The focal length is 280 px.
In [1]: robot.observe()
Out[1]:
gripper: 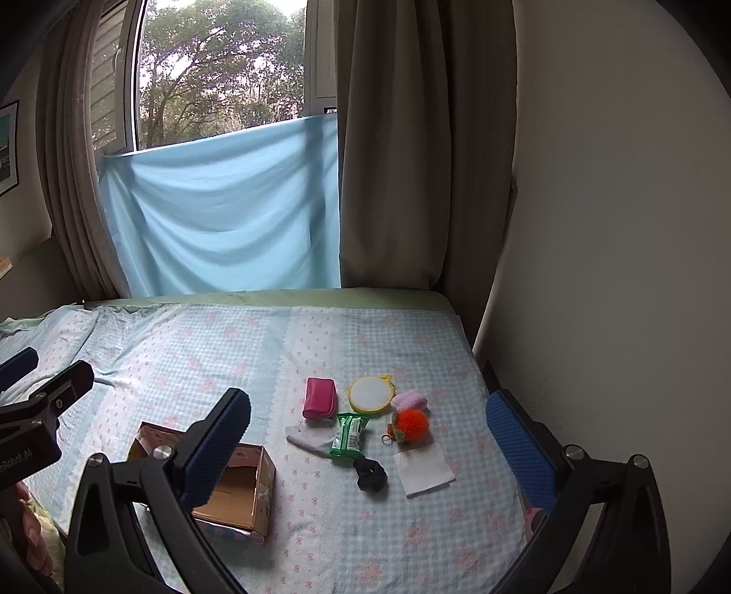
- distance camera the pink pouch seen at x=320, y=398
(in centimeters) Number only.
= 61.3
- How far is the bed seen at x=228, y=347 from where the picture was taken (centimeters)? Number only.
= 78.2
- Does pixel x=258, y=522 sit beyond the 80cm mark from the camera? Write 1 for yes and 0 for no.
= 0
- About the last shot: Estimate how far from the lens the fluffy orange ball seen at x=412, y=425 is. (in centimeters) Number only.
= 53.4
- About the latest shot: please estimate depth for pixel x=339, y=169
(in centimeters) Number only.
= 82.4
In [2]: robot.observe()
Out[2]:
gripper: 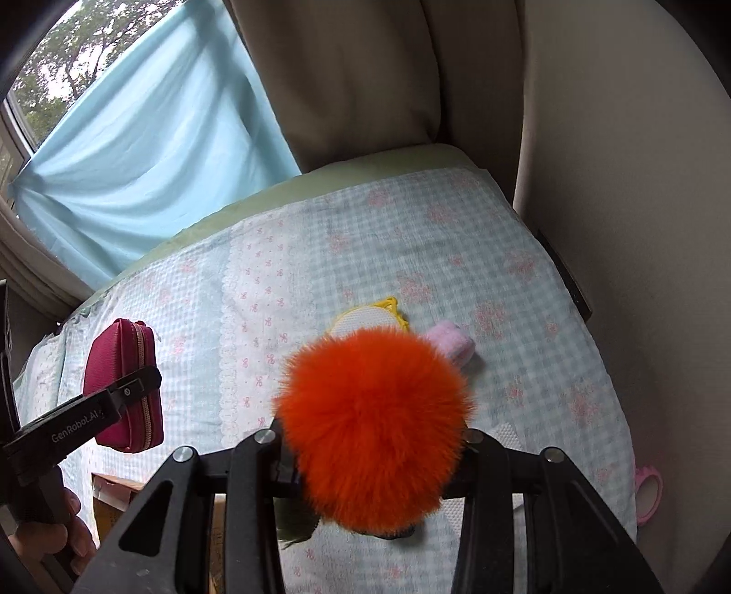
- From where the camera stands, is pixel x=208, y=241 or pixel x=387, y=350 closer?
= pixel x=387, y=350
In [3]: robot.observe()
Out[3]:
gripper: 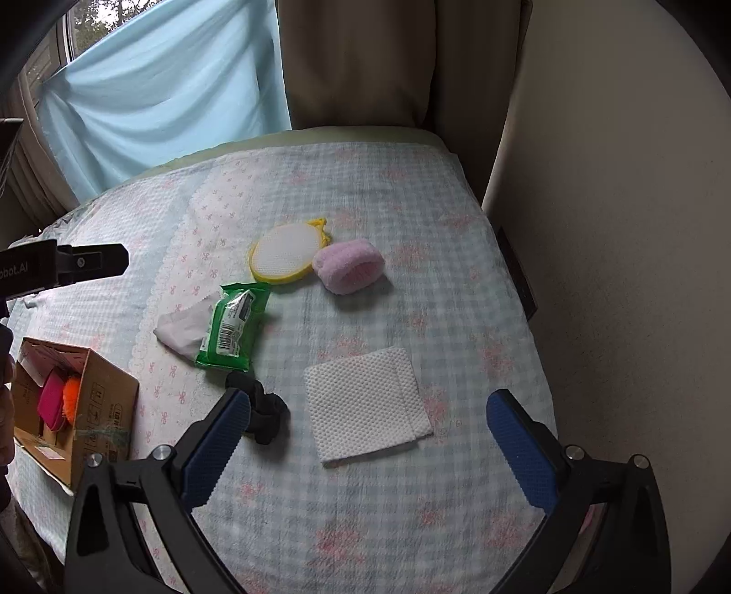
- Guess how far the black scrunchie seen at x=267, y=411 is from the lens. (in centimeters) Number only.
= 23.5
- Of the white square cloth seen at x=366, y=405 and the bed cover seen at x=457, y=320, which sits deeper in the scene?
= bed cover
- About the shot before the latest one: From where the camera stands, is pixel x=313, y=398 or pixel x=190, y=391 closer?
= pixel x=313, y=398
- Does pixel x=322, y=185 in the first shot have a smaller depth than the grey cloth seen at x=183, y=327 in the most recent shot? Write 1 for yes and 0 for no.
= 0
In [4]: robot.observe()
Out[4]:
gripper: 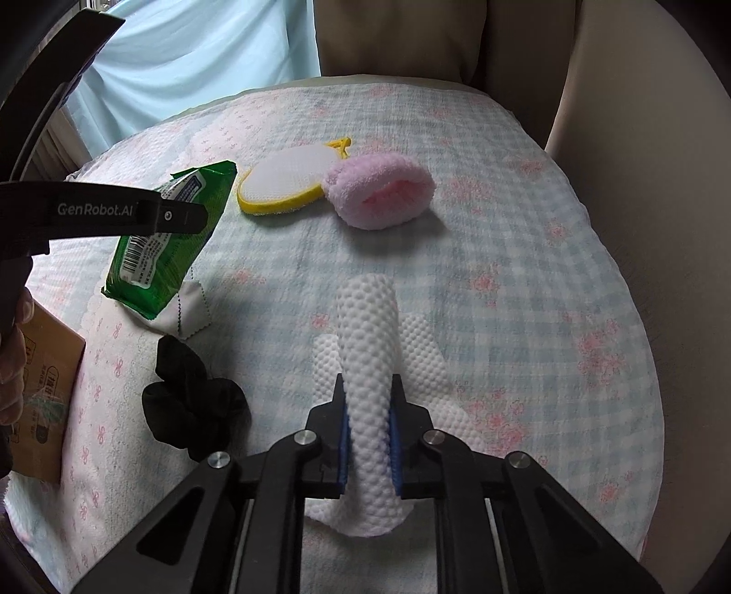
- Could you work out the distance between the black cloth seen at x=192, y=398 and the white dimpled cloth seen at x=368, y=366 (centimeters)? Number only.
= 9.1
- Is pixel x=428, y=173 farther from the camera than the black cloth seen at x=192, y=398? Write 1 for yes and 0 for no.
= 1
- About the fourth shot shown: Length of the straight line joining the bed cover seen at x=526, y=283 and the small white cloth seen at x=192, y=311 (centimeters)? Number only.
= 24.2
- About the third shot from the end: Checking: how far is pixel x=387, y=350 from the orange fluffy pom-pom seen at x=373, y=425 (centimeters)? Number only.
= 2.3
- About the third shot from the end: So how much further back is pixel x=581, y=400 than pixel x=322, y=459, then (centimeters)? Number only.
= 18.4
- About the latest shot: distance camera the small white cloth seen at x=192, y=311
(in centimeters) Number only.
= 18.1
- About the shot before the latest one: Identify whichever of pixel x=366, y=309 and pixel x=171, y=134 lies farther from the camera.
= pixel x=171, y=134
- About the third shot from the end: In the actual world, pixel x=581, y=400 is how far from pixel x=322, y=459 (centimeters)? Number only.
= 33.5
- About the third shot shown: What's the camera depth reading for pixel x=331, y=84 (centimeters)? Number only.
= 51.1
